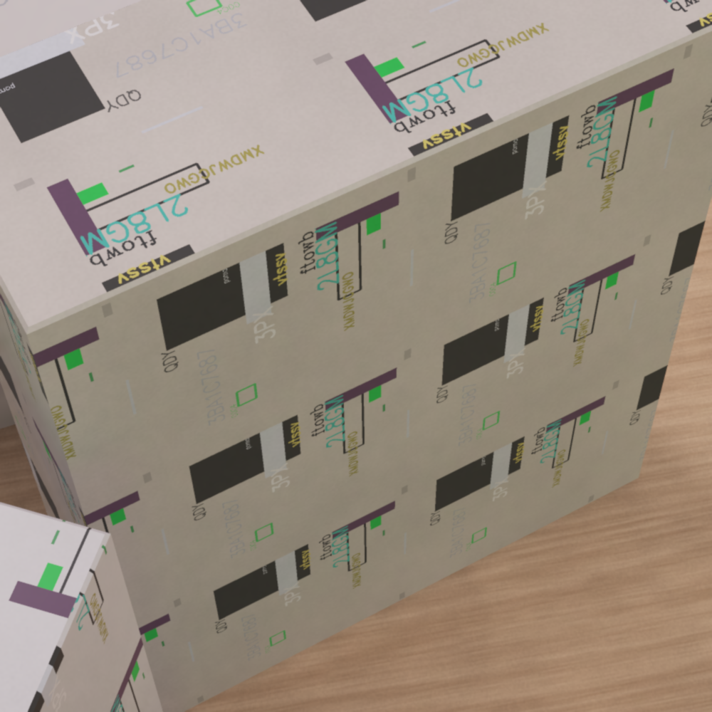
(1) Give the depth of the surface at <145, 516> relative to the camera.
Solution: 15.0 inches
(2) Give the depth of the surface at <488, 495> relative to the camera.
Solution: 18.4 inches
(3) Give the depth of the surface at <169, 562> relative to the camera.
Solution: 15.9 inches
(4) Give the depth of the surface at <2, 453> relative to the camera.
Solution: 20.6 inches
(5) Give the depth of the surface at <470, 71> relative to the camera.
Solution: 13.4 inches
